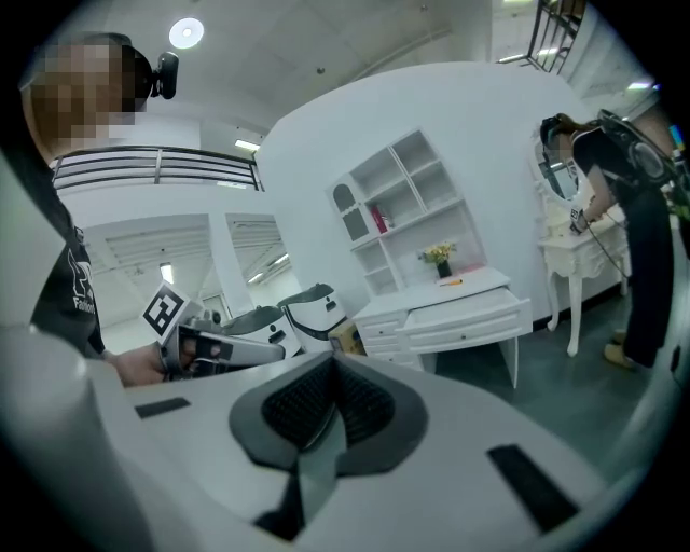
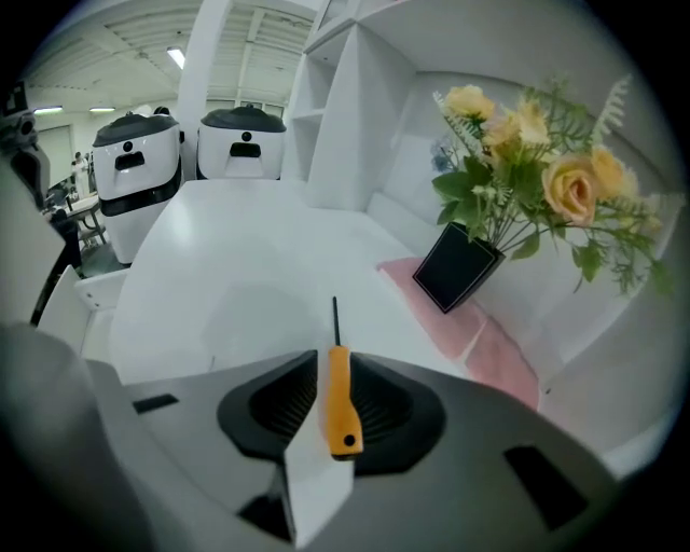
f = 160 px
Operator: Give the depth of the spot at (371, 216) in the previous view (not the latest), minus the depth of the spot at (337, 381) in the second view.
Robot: 1.21m.
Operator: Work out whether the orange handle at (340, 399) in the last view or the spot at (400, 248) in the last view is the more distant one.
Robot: The spot at (400, 248) in the last view.
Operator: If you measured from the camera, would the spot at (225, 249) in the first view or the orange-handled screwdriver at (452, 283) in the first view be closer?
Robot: The orange-handled screwdriver at (452, 283) in the first view.
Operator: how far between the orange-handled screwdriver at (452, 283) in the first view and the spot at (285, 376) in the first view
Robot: About 1.20m.
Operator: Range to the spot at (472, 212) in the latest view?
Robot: About 0.13m.
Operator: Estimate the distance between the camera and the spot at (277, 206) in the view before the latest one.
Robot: About 2.29m.
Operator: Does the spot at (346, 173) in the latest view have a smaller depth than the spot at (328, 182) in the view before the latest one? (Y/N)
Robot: Y.
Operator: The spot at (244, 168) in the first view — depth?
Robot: About 2.37m.
